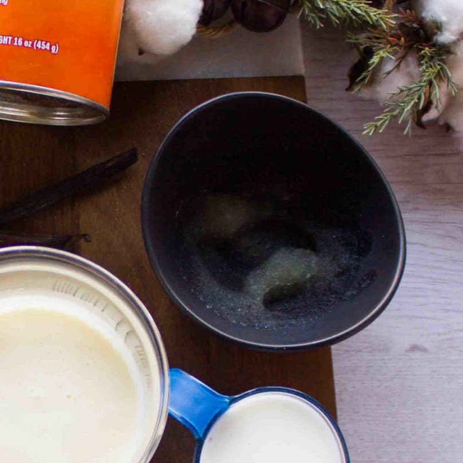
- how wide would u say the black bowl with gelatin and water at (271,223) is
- 12.2 cm
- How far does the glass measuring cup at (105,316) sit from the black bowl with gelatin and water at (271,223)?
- 9.2 cm
